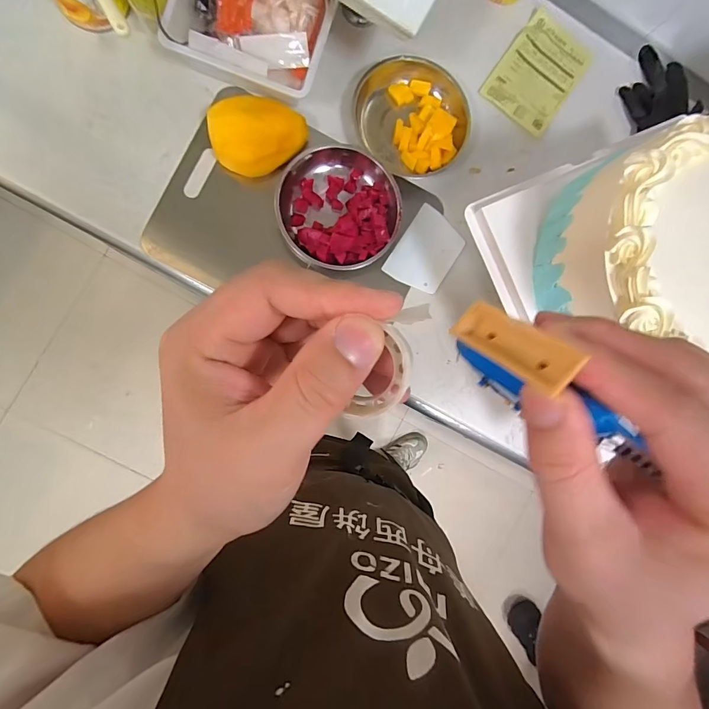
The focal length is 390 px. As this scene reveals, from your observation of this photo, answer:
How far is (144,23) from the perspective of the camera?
543mm

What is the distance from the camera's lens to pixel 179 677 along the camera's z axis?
0.607 feet

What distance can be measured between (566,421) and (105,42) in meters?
0.78

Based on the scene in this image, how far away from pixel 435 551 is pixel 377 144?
1.915 ft

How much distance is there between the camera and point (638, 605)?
5.62 inches

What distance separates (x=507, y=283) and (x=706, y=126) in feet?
0.76

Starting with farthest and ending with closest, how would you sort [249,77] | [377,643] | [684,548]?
[249,77]
[377,643]
[684,548]

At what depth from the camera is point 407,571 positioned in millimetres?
294

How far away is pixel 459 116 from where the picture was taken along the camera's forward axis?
2.008 ft

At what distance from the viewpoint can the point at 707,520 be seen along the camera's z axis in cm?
12.1

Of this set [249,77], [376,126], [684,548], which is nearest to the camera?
[684,548]

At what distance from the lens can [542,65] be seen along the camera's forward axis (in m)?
0.66

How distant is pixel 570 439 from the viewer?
133mm

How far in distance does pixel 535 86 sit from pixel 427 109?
20.1cm

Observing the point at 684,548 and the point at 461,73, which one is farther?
the point at 461,73

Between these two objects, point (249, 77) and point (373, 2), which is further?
point (249, 77)

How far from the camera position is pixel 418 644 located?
9.37 inches

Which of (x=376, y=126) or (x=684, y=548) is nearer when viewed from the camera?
(x=684, y=548)

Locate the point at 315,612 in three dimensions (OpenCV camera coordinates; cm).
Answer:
(-2.4, 15.9, 23.8)

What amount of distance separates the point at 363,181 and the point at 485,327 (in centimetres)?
52.8

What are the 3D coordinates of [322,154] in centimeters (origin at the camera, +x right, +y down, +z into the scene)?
(-5.0, -31.0, 59.7)

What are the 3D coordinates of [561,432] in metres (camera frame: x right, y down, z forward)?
(0.072, 0.027, 0.134)

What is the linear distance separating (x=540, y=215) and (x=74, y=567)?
1.823ft
